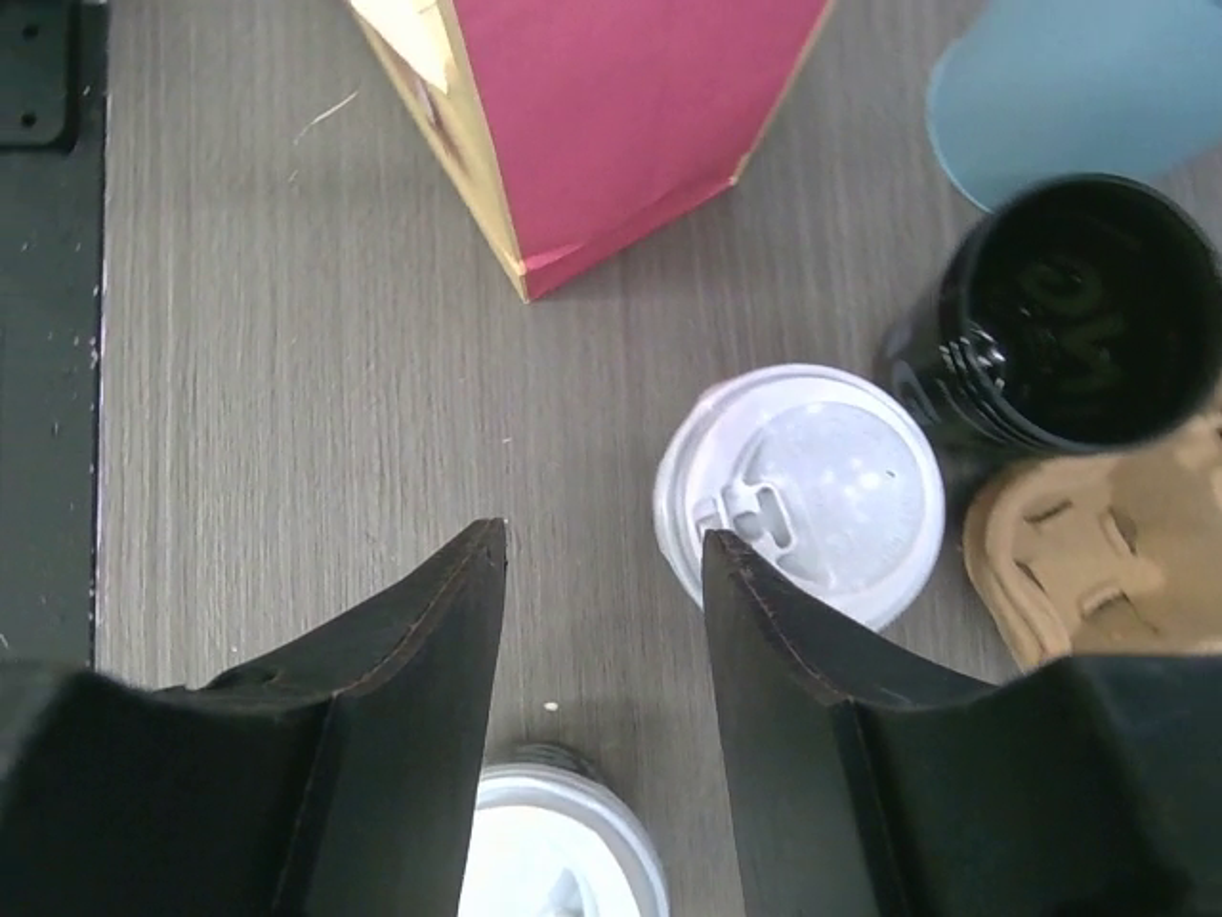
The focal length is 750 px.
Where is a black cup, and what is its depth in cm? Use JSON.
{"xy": [1066, 333], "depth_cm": 29.1}
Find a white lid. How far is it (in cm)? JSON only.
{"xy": [804, 459], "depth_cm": 22.8}
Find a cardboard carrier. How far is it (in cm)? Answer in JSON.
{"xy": [583, 123], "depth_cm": 20.2}
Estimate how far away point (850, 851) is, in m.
0.064
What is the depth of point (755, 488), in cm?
22.7
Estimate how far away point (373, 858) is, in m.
0.072
